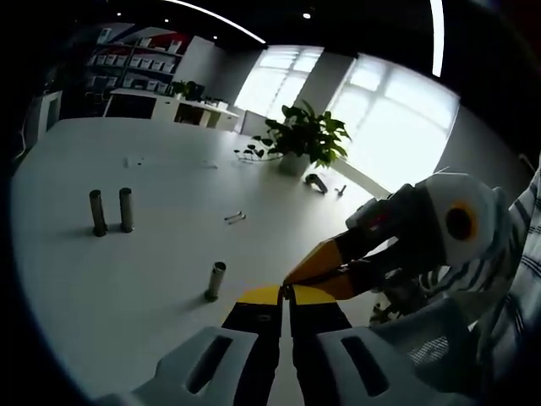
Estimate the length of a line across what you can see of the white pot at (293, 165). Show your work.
True size ≈ 14.0 cm
Edge pixels: (279, 164), (308, 166)
Apparent size = √((308 − 279)² + (166 − 164)²) = 29 px
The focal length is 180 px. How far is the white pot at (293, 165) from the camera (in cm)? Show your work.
Depth = focal length × true size / apparent size = 180 × 14.0 / 29 = 86.9 cm
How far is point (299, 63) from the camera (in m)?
2.607
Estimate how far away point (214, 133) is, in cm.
93.0
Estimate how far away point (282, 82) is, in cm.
286.7
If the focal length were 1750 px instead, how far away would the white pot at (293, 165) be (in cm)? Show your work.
Depth = focal length × true size / apparent size = 1750 × 14.0 / 29 = 844.8 cm
